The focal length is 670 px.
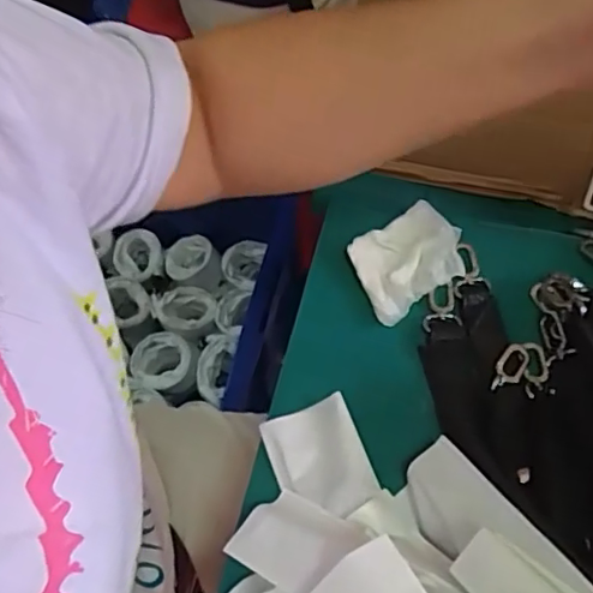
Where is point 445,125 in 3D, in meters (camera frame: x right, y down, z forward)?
(0.071, -0.081, 0.314)

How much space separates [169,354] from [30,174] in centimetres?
79.5

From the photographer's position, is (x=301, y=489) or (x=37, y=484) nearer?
(x=37, y=484)

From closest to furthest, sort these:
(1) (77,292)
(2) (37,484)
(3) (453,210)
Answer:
1. (2) (37,484)
2. (1) (77,292)
3. (3) (453,210)

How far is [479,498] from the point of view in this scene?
0.37 meters

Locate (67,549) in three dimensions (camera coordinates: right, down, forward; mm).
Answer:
(-86, 95, 253)

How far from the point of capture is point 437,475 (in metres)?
0.39

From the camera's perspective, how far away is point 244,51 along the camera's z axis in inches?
13.17

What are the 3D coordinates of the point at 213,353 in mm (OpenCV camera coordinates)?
(-131, 89, 1048)

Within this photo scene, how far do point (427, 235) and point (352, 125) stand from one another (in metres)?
0.16

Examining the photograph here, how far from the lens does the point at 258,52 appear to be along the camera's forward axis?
0.33m

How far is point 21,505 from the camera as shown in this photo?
0.24 metres

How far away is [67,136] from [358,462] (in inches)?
9.84

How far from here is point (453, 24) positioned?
28.8cm

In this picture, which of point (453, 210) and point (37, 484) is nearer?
point (37, 484)

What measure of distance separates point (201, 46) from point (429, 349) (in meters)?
0.23

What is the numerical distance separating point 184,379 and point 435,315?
2.088ft

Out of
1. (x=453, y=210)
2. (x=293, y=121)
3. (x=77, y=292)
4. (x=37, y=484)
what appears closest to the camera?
(x=37, y=484)

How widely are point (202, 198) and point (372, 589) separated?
0.22 m

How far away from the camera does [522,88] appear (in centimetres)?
28.7

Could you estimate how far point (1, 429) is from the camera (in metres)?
0.24

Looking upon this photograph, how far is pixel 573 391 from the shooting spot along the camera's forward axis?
41.2cm

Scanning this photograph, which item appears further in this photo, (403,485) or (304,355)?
(304,355)
